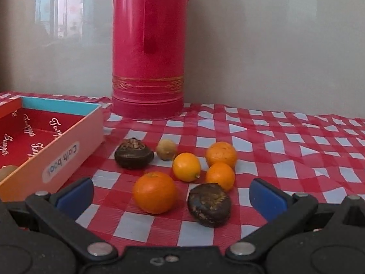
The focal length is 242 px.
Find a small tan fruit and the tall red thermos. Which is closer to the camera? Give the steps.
Small tan fruit: pixel (166, 150), depth: about 30.9 cm
Tall red thermos: pixel (150, 32), depth: about 36.9 cm
Compare the depths: 30.9 < 36.9
Closer: small tan fruit
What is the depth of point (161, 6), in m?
0.371
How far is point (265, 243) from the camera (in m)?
0.058
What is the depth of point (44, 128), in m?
0.367
